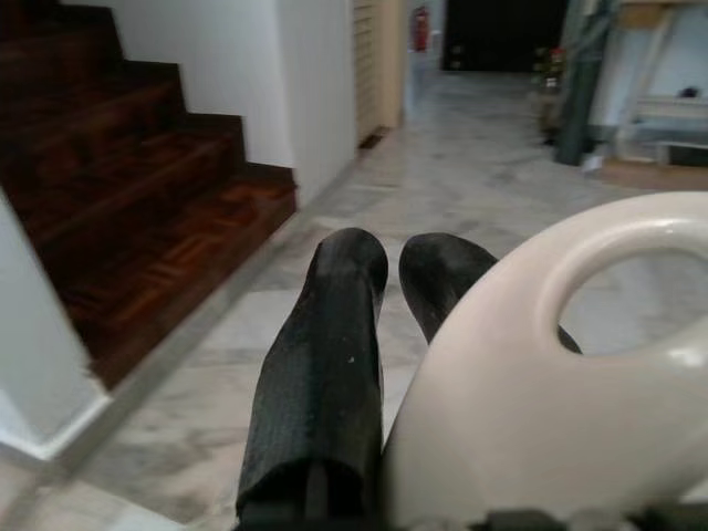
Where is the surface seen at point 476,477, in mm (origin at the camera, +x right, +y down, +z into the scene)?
(19, 34, 69)

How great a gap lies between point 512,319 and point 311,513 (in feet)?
0.144

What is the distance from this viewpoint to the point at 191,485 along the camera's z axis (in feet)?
2.932

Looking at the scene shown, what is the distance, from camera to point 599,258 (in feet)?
0.243

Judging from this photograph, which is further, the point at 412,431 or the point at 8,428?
the point at 8,428

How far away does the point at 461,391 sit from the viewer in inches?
2.98

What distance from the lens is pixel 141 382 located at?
1038mm

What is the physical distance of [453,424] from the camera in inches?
2.91

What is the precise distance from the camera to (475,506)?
0.223 ft

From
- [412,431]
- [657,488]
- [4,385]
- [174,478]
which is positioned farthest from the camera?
[174,478]

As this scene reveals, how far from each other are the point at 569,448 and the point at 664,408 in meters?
0.014

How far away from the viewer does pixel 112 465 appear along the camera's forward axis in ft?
3.086

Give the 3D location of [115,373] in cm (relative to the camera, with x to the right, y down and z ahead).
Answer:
(-52.0, 24.3, 96.4)

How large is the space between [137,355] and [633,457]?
3.619 ft

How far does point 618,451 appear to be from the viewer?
0.201ft

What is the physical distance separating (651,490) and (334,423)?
0.148ft

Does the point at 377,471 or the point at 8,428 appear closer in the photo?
the point at 377,471

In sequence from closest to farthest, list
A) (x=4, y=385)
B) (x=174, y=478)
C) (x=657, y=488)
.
(x=657, y=488) < (x=4, y=385) < (x=174, y=478)

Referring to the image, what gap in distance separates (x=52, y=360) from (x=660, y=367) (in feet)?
3.289

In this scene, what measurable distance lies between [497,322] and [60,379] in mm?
1007

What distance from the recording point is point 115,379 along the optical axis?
96.7 centimetres

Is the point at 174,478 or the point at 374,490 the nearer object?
the point at 374,490

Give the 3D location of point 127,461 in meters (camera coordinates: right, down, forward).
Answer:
(-0.484, 0.426, 0.945)
